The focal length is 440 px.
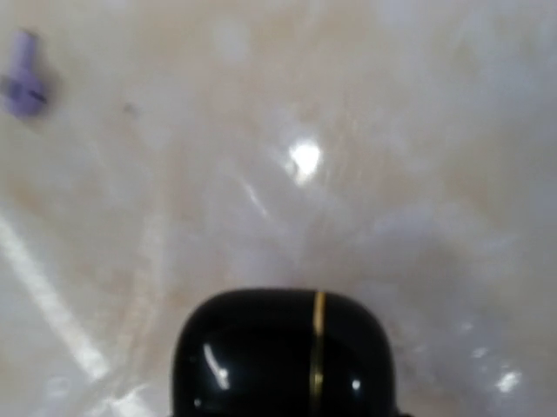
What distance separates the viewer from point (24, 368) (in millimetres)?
130

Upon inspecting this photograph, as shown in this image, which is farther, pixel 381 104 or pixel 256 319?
pixel 381 104

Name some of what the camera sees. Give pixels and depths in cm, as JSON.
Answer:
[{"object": "glossy black charging case", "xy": [282, 352], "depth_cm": 8.4}]

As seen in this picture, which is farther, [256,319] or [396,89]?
[396,89]

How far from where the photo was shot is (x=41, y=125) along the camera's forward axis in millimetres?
134

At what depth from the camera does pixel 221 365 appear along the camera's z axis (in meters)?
0.084

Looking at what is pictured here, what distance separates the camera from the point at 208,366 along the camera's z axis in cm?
8.4

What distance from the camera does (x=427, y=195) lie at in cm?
12.2

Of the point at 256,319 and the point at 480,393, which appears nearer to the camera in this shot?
the point at 256,319

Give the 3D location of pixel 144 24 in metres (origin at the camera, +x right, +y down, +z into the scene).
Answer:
(-0.041, -0.059, 0.132)

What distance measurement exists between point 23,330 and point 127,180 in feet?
0.201

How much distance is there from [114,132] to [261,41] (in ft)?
0.173

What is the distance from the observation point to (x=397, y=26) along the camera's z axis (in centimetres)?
12.5

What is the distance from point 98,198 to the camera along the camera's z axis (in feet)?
0.428

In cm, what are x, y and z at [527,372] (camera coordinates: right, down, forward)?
(7.5, 4.9, 11.7)

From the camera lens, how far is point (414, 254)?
12.2 centimetres

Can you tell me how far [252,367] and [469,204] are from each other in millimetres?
78
